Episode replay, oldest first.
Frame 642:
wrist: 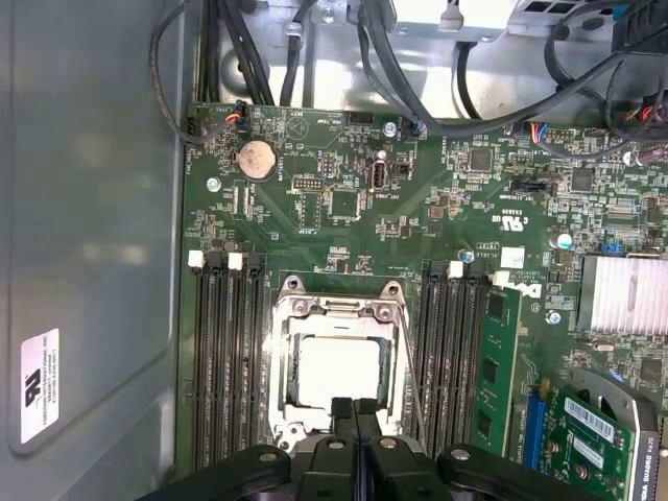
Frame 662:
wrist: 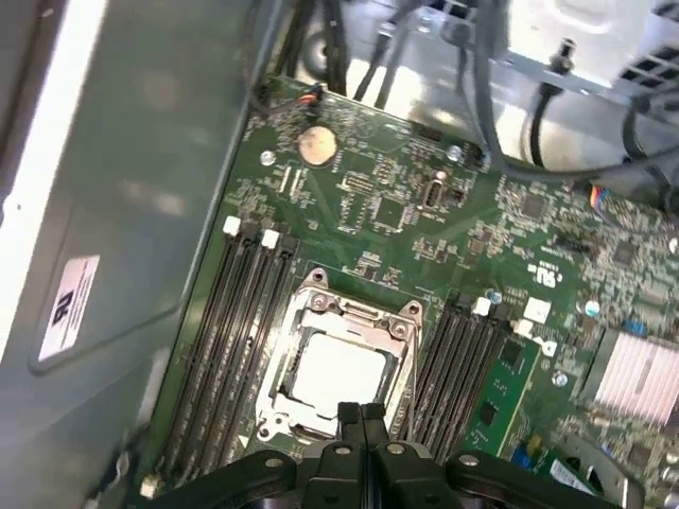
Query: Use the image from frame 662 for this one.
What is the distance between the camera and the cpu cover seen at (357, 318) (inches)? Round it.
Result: roughly 9 inches
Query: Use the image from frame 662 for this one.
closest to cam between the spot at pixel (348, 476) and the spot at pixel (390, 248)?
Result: the spot at pixel (348, 476)
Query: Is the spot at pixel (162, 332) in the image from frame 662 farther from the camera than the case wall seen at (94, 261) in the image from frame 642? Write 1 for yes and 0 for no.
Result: 1
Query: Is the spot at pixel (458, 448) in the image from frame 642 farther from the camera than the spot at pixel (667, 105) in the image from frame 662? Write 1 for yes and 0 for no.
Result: 0
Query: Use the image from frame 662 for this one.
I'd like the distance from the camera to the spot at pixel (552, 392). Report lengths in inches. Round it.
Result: roughly 9 inches
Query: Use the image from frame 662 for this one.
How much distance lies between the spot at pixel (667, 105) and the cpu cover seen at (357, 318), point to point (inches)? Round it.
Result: roughly 9 inches
